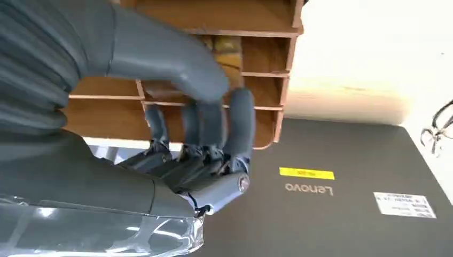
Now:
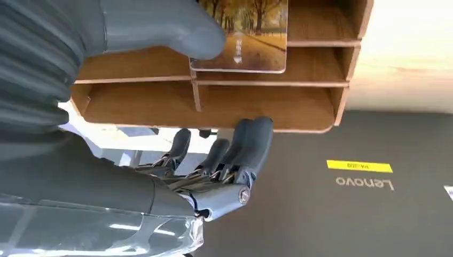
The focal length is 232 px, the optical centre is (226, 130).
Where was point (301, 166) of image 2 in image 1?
[256, 172]
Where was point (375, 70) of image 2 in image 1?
[324, 88]
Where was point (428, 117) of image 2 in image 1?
[373, 130]
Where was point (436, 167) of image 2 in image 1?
[371, 176]
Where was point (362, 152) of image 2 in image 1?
[312, 161]
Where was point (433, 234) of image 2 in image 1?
[358, 234]
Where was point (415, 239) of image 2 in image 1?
[343, 239]
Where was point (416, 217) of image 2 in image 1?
[348, 220]
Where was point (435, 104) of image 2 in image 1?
[377, 118]
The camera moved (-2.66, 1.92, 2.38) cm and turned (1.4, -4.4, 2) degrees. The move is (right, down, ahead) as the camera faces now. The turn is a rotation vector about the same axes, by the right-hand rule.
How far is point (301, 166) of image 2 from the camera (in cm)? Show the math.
In image 1: (256, 172)
Lens distortion: small
Corrected for the turn = (256, 172) rotated by (-1.4, 4.4, -2) degrees = (276, 177)
Disparity in x = 276 - 301 = -25 px
Pixels from centre = 276 - 226 = 50 px
Depth = (focal length * move right - pixels from centre * move ahead) / disparity = (232 * (-2.66) - 50 * 2.38) / (-25) = (-617.12 - 119) / (-25) = -736.12 / (-25) = 29.4 cm
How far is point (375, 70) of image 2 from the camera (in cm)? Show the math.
In image 1: (324, 88)
Lens distortion: small
Corrected for the turn = (324, 88) rotated by (-1.4, 4.4, -2) degrees = (344, 89)
Disparity in x = 344 - 375 = -31 px
Pixels from centre = 344 - 226 = 118 px
Depth = (focal length * move right - pixels from centre * move ahead) / disparity = (232 * (-2.66) - 118 * 2.38) / (-31) = (-617.12 - 280.84) / (-31) = -897.96 / (-31) = 29.0 cm
